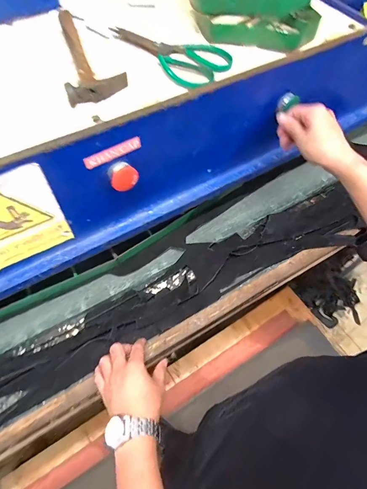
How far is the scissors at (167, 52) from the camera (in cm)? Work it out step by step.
Edge pixels: (114, 37), (232, 58)
Actual span parallel to the image plane ≈ 19.1 cm
Apparent span = √((232 − 114)² + (58 − 37)²) = 120 px
Focal length ≈ 300 px
Depth = focal length × actual span ÷ apparent span = 300 × 19.1 ÷ 120 = 47.8 cm
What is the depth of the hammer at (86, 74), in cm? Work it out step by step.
Edge pixels: (66, 10), (85, 103)
Actual span parallel to the image plane ≈ 14.7 cm
Apparent span = √((85 − 66)² + (103 − 10)²) = 95 px
Depth = focal length × actual span ÷ apparent span = 300 × 14.7 ÷ 95 = 46.4 cm
